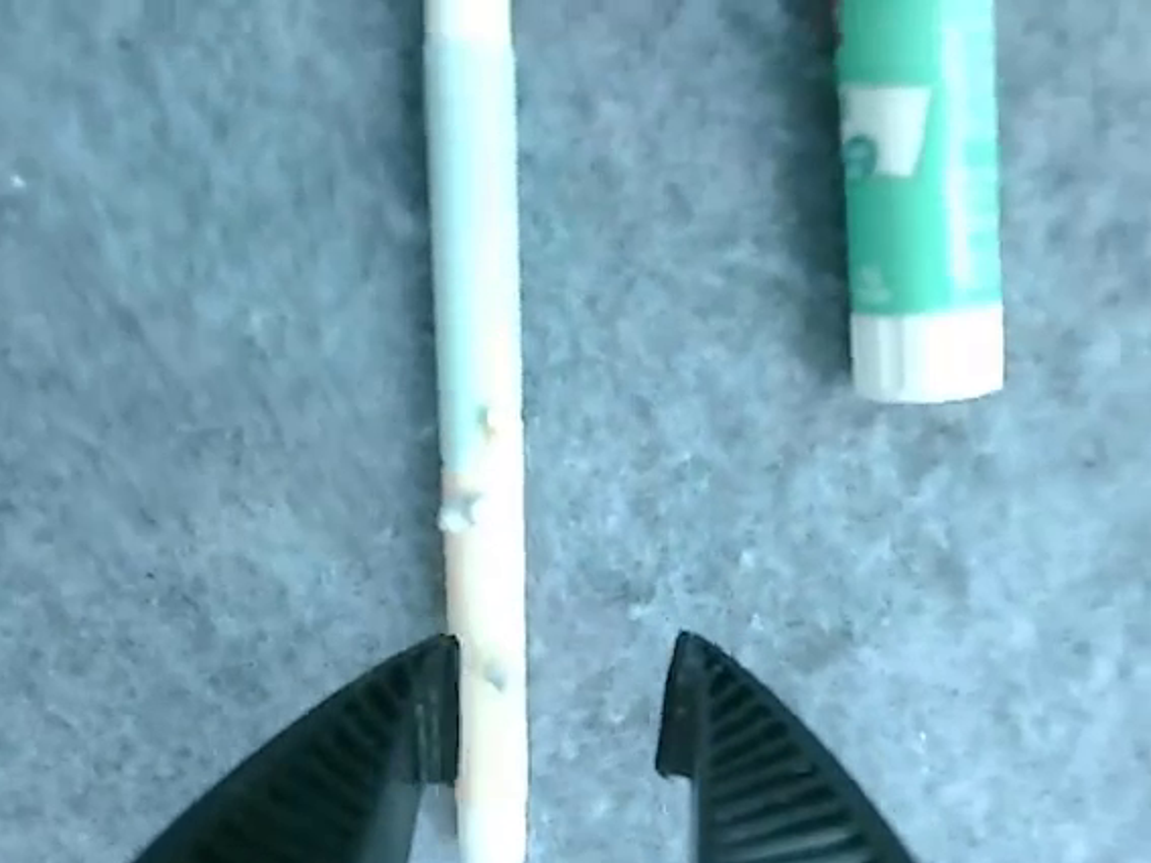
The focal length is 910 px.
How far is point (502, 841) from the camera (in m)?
0.154
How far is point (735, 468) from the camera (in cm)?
14.7
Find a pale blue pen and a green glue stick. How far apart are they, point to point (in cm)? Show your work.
Pale blue pen: pixel (478, 405), depth: about 13.5 cm
Green glue stick: pixel (914, 183), depth: about 12.1 cm
Offset in the image plane: about 6.4 cm
Depth offset = 13.5 - 12.1 = 1.4 cm
Straight-line distance = sqrt(offset in the image plane^2 + depth offset^2) = sqrt(6.4^2 + 1.4^2) = 6.6 cm
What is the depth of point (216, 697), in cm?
15.3
